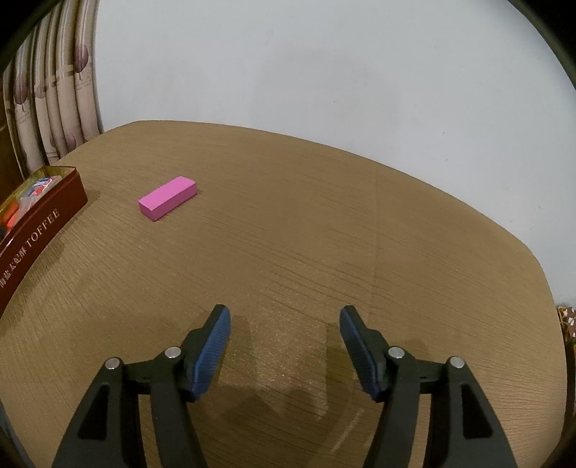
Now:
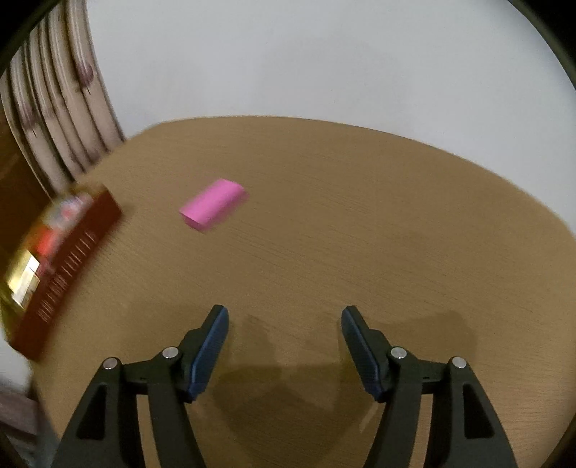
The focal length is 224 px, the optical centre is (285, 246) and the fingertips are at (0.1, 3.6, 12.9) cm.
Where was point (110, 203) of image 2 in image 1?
[78, 187]
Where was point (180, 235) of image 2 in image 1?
[136, 222]
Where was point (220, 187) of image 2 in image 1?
[179, 182]
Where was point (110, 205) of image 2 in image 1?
[78, 188]
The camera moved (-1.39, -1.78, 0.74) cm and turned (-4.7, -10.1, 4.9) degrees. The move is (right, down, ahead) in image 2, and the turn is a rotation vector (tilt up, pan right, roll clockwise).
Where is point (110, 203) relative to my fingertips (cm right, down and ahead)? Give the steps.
Match in image 1: (78, 187)
Lens distortion: too large to triangulate
Estimated depth ≈ 20.6 cm
Right of the camera ≈ -21.3 cm
Down from the camera ≈ -5.2 cm
From the fingertips = (right, down, depth) - fingertips = (-21.3, -5.2, 20.6) - (0.1, 3.6, 12.9) = (-21.4, -8.8, 7.7) cm
Between the fingers? no
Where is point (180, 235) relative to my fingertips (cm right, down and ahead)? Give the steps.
Match in image 1: (136, 222)
Lens distortion: significant, but it mostly cancels in the depth
With the camera's turn undone = (136, 222) rotated by (4.7, 10.1, -4.9) degrees = (184, 217)
Disparity in y = 217 - 235 = -18 px
Pixels from centre = 217 - 246 = -29 px
Depth = (focal length · move down - pixels from centre · move ahead) / disparity = (224 · (-1.78) - (-29) · 0.74) / (-18) = (-398.72 - (-21.46)) / (-18) = -377.26 / (-18) = 21.0 cm
Right of the camera ≈ -10.6 cm
Down from the camera ≈ -1.1 cm
From the fingertips = (right, down, depth) - fingertips = (-10.6, -1.1, 21.0) - (0.1, 3.6, 12.9) = (-10.7, -4.7, 8.1) cm
Between the fingers? no
